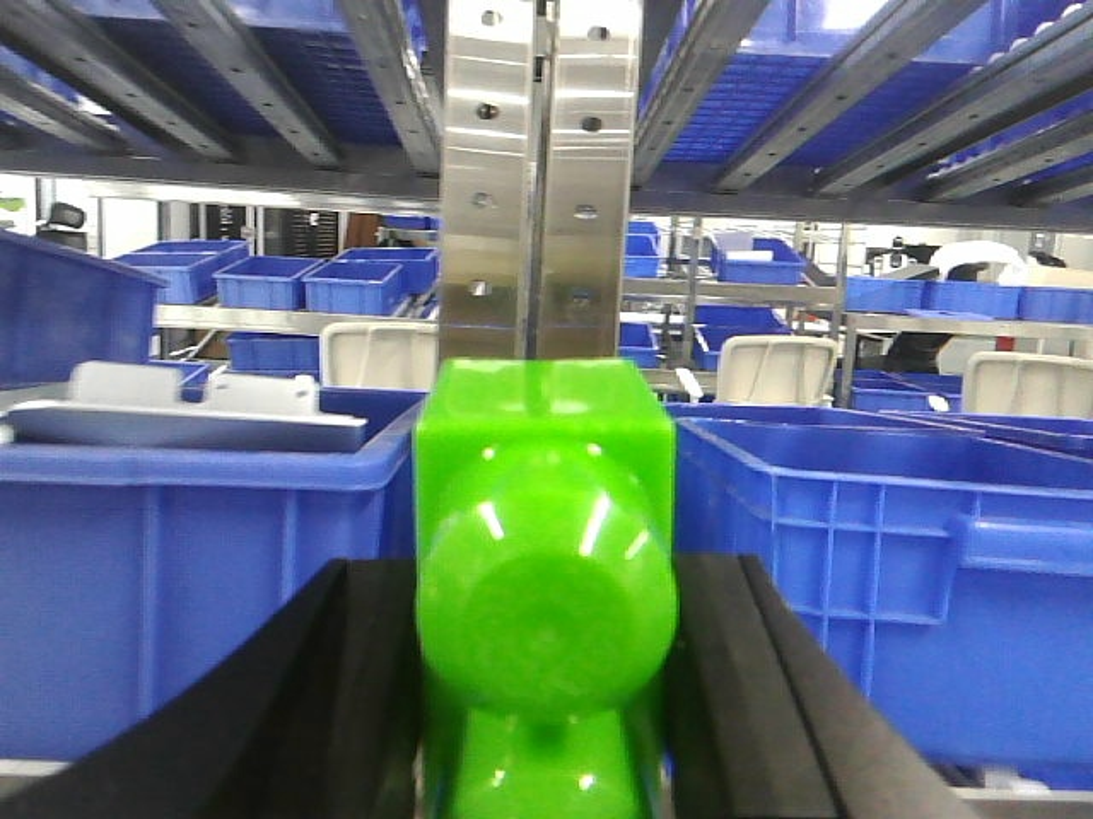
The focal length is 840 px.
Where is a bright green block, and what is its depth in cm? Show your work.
Pixel: (543, 456)
Edges: (419, 589), (673, 589)
Size in the image = 673 − 419 = 254 px
Actual size ≈ 2.8 cm
Distance from the camera = focal length × actual size ÷ size in the image = 840 × 2.8 ÷ 254 = 9.3 cm
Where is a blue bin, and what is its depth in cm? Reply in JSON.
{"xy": [74, 307], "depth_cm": 88.3}
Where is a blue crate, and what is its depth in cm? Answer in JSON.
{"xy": [931, 553], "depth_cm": 41.9}
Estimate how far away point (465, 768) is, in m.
0.09
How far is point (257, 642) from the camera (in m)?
0.09
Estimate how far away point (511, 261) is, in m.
0.55
